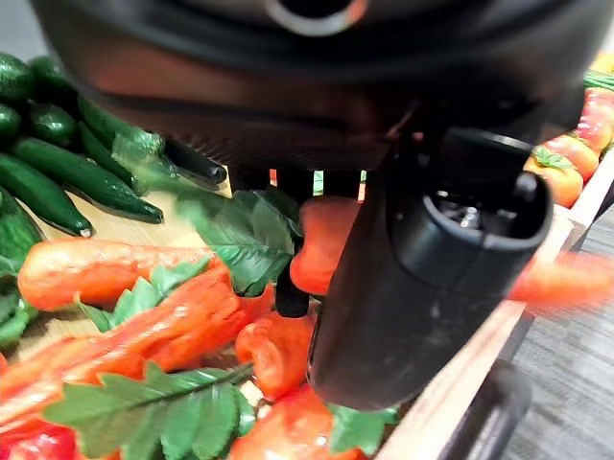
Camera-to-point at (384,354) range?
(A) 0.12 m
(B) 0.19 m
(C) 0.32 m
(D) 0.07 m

D

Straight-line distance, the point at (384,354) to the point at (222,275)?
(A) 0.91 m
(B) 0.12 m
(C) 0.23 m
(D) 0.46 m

B

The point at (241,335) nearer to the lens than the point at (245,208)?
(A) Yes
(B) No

B

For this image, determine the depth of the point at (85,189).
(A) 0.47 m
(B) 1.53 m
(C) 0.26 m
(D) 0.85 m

C

